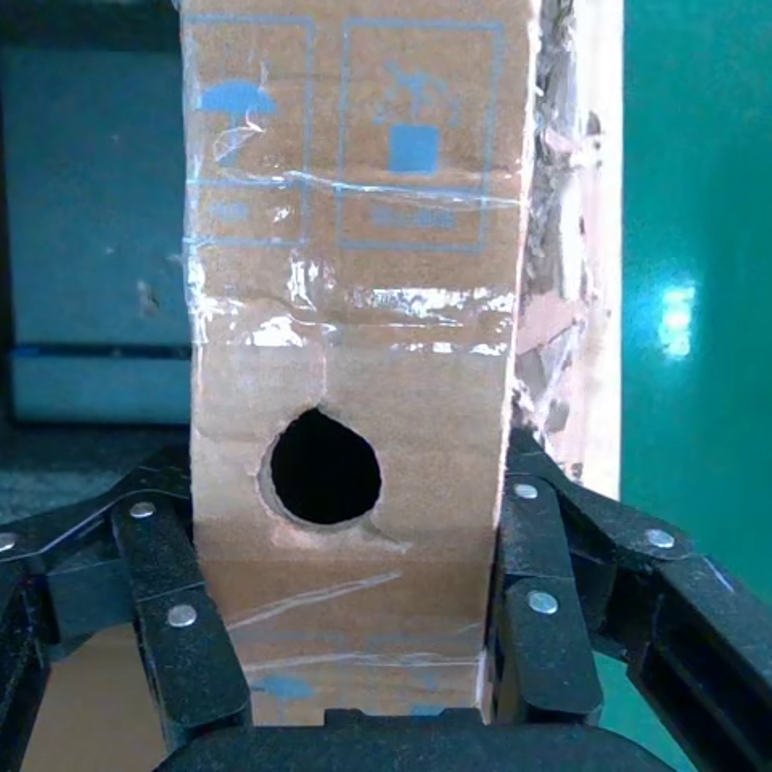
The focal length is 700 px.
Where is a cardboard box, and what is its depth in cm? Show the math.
Position in the image: (359, 97)
Edges: (195, 361), (510, 361)
Size in the image = 510 - 195 = 315 px
True size: about 4.8 cm
Depth = focal length * true size / size in the image = 700 * 4.8 / 315 = 10.7 cm
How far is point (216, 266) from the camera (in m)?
0.10
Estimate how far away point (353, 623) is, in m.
0.12
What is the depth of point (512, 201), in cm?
10.0
